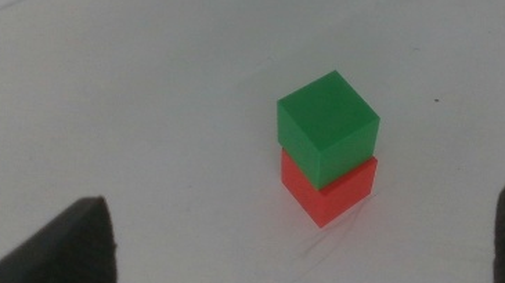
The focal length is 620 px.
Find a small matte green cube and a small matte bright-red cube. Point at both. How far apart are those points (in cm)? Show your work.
Small matte green cube: pixel (327, 120), depth ≈ 40.5 cm
Small matte bright-red cube: pixel (327, 202), depth ≈ 44.6 cm
Gap across the image ≈ 6.1 cm
Depth gap = 44.6 - 40.5 = 4.1 cm
Total distance = sqrt(gap across the image^2 + depth gap^2) = sqrt(6.1^2 + 4.1^2) = 7.3 cm
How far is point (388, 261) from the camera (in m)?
0.46
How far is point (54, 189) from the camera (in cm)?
50.7
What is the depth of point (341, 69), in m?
0.58
